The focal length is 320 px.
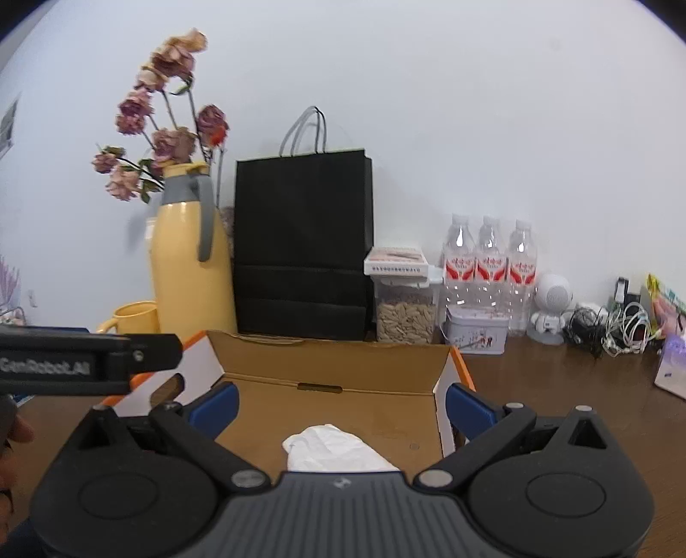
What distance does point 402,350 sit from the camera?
14.67 inches

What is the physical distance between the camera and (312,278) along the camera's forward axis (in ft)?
1.811

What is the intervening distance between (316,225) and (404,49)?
427 mm

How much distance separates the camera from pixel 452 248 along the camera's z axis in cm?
57.3

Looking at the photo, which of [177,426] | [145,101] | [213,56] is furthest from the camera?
[213,56]

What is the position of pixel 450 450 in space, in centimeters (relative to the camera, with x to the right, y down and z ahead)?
(9.9, 13.2, 26.7)

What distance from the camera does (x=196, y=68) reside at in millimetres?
565

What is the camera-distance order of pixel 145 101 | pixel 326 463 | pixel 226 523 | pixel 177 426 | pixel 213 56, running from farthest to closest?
pixel 213 56 → pixel 145 101 → pixel 326 463 → pixel 177 426 → pixel 226 523

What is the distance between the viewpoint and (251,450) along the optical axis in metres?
0.293

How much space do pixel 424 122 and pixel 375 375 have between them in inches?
18.95

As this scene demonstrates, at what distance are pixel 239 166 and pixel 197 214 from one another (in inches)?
6.23

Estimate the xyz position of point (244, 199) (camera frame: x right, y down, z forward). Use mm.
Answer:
(-185, -203, 545)

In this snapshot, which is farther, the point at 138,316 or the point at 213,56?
the point at 213,56

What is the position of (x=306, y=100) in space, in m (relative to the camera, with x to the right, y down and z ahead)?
(-0.079, -0.435, 0.559)

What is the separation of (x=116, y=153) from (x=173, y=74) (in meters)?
0.306

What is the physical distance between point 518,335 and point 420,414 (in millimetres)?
351

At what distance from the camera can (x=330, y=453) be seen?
275 millimetres

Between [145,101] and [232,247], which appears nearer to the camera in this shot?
[145,101]

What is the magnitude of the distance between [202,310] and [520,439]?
47.8cm

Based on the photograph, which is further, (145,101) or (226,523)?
(145,101)

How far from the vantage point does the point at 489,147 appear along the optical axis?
518mm

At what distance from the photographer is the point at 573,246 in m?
0.533

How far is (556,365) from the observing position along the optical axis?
448 mm
